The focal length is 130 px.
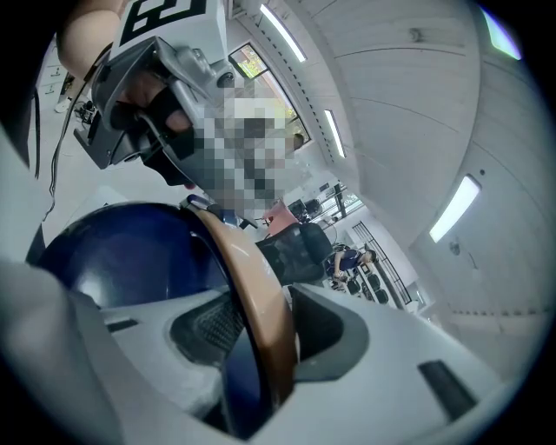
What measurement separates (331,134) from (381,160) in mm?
1741

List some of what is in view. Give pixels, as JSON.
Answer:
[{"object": "handle", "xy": [247, 270]}]

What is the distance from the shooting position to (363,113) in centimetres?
153.5

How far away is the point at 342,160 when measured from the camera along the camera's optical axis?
10.921ft

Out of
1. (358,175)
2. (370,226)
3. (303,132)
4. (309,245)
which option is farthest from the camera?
(370,226)

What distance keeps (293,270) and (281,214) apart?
1.679 m

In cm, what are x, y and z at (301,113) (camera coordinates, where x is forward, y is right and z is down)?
(310.1, 88.2, -308.6)

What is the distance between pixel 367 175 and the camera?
261.6 centimetres

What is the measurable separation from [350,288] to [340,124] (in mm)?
3463

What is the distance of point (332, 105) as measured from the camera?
201.7 cm

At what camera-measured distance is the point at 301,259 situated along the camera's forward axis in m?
0.960

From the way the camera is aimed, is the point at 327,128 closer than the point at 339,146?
No

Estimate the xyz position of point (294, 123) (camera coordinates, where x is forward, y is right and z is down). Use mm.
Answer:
(3438, 725, -2957)

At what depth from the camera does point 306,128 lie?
349.4 cm

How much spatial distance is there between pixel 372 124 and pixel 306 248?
2.315 m

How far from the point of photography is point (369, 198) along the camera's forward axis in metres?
3.091

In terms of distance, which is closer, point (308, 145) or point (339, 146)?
point (339, 146)

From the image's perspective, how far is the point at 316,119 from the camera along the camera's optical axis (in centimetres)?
317.1
